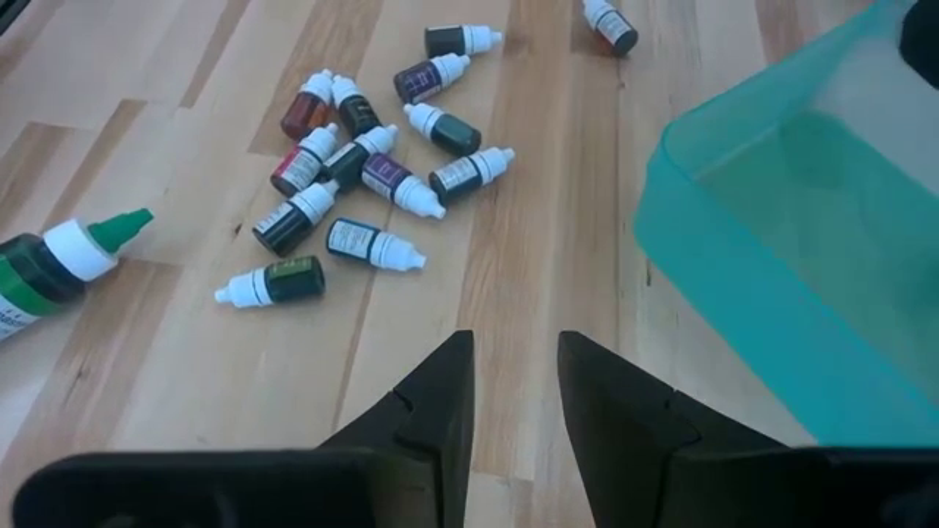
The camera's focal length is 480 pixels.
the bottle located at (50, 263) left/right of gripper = left
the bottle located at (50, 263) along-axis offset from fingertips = 3.8 inches
